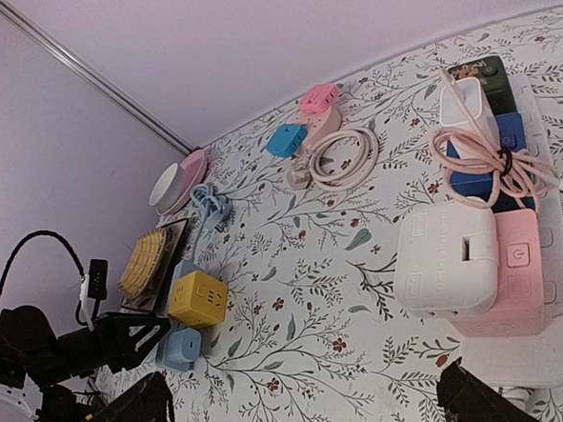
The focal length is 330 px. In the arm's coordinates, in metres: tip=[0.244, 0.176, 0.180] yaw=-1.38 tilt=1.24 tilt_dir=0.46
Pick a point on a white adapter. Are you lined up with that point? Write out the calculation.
White adapter: at (446, 275)
Where the gripper would land if it went straight down: (450, 413)
Error right in the image ≈ 0.040 m
Error up in the image ≈ 0.059 m
Image right, in the arm's axes = (cos(yaw), sin(yaw)) = (cos(-1.38), sin(-1.38)) = (0.190, -0.982)
Image up, in the arm's axes = (-sin(yaw), cos(yaw)) = (0.982, 0.190)
Move = error right · image right + error up · image up = 0.040 · (0.190, -0.982) + 0.059 · (0.982, 0.190) = (0.066, -0.028) m
Target = tip + move = (0.244, 0.176) + (0.066, -0.028) = (0.310, 0.148) m
Length of the move = √(0.066² + (-0.028)²) = 0.072 m
Lined up (within 0.02 m)? 0.072 ≥ 0.02, so no
